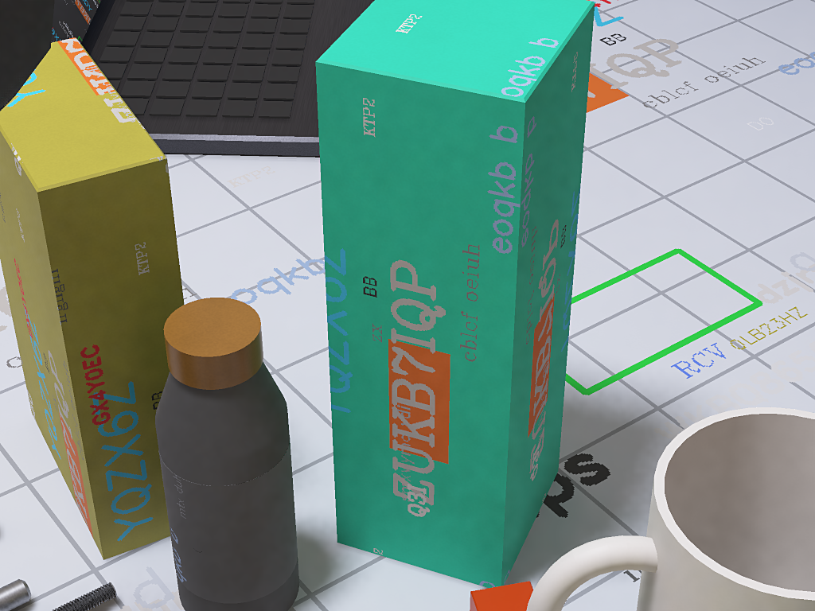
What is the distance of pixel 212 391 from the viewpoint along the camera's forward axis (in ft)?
1.518

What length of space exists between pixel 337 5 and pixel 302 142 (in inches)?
6.00

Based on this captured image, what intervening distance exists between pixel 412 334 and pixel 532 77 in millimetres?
98

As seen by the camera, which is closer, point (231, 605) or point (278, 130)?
point (231, 605)

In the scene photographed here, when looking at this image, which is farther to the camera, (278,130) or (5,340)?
(278,130)

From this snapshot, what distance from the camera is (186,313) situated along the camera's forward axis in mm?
470

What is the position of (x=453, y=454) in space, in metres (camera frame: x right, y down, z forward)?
(0.015, 0.050, 0.502)

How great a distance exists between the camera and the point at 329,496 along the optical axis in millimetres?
572

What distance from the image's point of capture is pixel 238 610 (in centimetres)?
51.2

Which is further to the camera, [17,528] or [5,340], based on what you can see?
[5,340]

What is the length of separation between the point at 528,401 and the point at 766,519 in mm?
87

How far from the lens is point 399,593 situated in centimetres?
53.3

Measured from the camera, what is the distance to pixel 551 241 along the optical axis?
0.482 meters

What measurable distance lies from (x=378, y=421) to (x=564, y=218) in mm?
93

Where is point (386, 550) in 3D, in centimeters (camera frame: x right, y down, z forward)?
(-0.8, 8.9, 54.3)

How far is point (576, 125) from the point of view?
0.477 m

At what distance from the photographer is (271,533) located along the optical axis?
0.498 m
